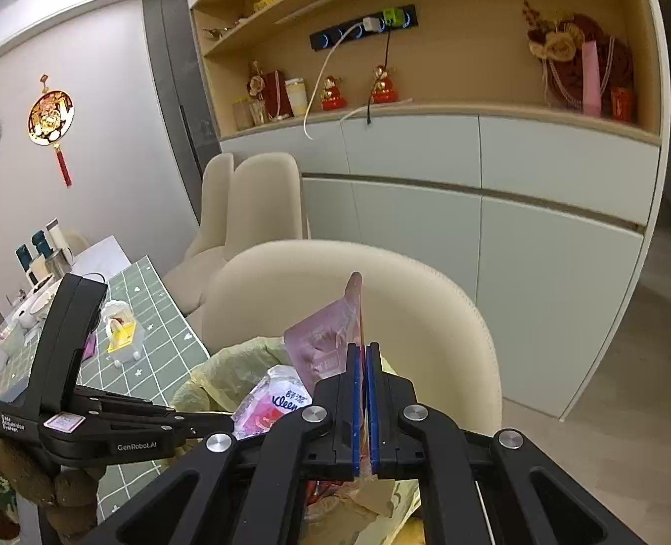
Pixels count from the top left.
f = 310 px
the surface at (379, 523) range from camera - 17.9 centimetres
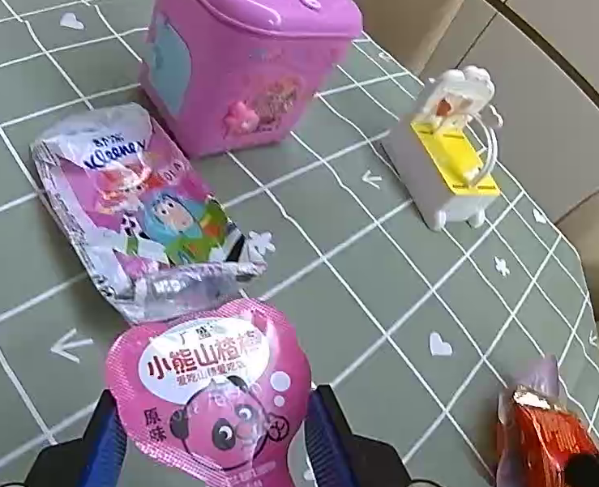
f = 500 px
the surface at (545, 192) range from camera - 98.6 centimetres
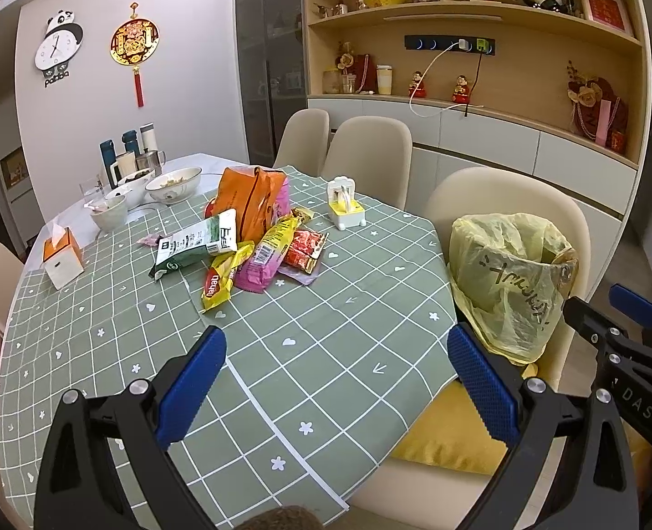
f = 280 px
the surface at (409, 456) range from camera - 40.7 centimetres
